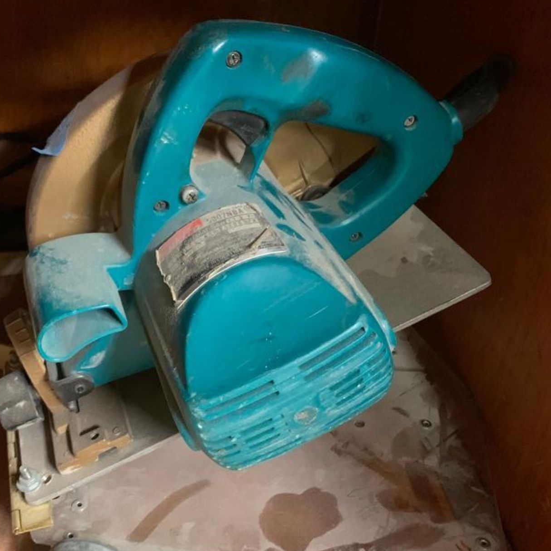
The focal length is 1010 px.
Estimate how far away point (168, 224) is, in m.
0.681
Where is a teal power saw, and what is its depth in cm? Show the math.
Position in the image: (234, 230)
Endpoints: (74, 407), (376, 56)
Size in pixels = sqrt((376 - 74)^2 + (407 - 56)^2) = 463 px
True size: about 31.1 cm
Distance = focal length * true size / size in pixels = 1010 * 31.1 / 463 = 67.8 cm
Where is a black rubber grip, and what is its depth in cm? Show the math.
Position in the image: (481, 90)
Endpoints: (459, 117), (509, 57)
Size in pixels = sqrt((509 - 459)^2 + (117 - 57)^2) = 78 px
True size: about 5.8 cm
Distance = focal length * true size / size in pixels = 1010 * 5.8 / 78 = 75.1 cm
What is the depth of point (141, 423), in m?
0.792
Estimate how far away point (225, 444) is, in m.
0.690
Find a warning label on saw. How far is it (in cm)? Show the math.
Position in the image: (214, 246)
Endpoints: (160, 272), (267, 220)
Size in pixels = sqrt((267 - 160)^2 + (272 - 220)^2) = 119 px
True size: about 7.6 cm
Distance = focal length * true size / size in pixels = 1010 * 7.6 / 119 = 64.5 cm
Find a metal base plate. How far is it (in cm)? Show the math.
Position in the image: (321, 507)
Endpoints: (32, 535), (491, 496)
Size in pixels = sqrt((491 - 32)^2 + (535 - 496)^2) = 461 px
True size: about 36.3 cm
Distance = focal length * true size / size in pixels = 1010 * 36.3 / 461 = 79.5 cm
